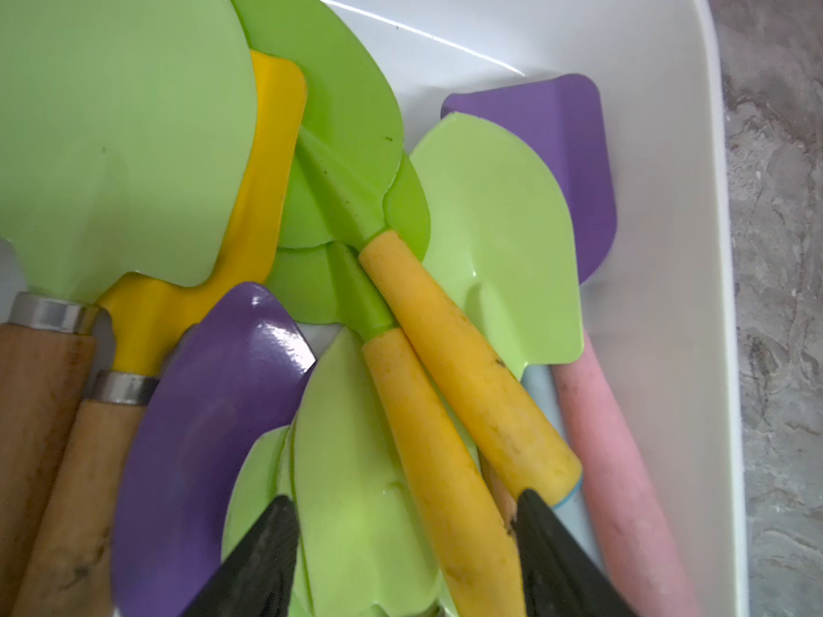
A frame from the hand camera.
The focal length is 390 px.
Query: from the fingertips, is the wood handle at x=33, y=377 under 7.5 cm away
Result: nope
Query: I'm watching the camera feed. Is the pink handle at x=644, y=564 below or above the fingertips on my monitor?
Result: below
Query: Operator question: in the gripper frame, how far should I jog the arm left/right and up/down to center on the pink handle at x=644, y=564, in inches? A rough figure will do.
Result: right: 3 in, down: 2 in
